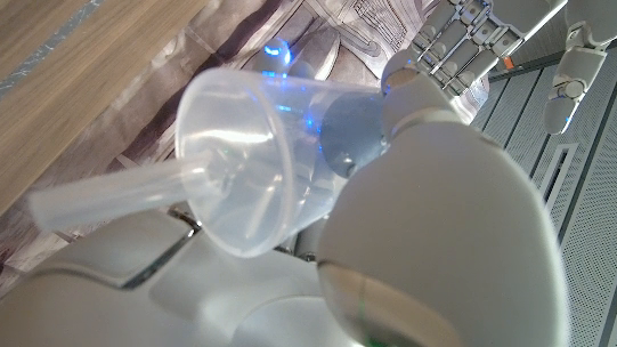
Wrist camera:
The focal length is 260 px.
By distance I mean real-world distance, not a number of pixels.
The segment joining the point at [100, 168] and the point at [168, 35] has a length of 273 mm.
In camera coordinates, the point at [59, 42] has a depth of 271 mm.
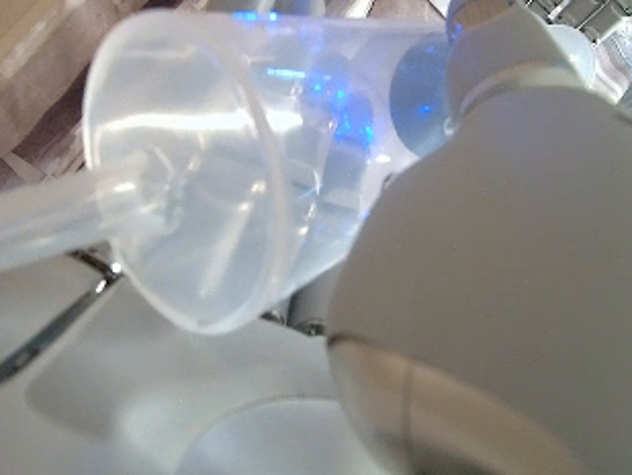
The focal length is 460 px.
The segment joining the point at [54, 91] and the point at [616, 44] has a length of 1082 mm.
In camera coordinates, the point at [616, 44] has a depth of 987 mm.
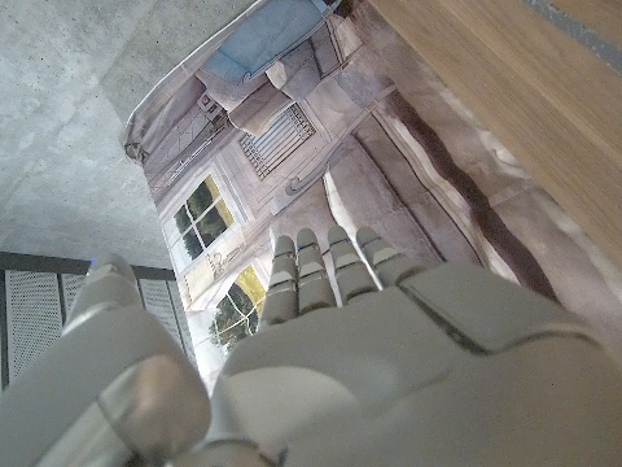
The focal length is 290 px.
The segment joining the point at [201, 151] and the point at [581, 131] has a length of 831 mm.
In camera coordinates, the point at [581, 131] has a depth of 355 mm.
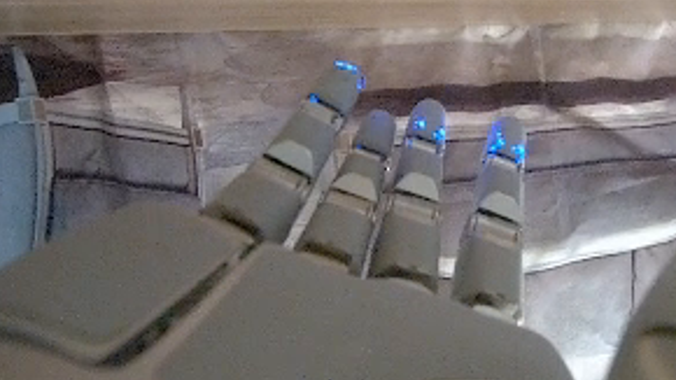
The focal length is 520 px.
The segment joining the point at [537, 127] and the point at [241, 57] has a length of 381 mm.
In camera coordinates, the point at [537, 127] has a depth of 649 mm.
